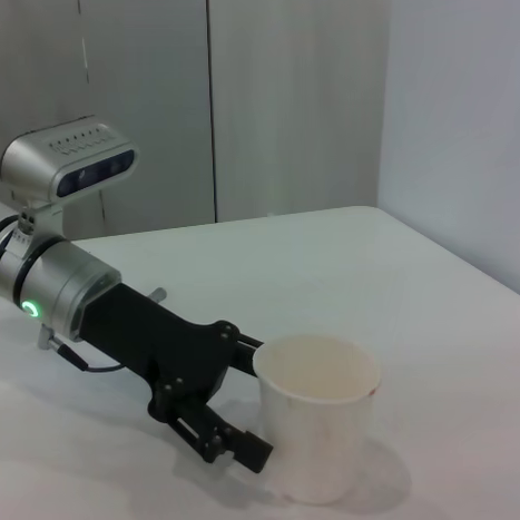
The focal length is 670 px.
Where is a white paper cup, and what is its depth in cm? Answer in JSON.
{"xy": [319, 414], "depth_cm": 42.1}
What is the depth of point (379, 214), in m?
0.969
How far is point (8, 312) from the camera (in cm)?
72.3
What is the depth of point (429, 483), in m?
0.464
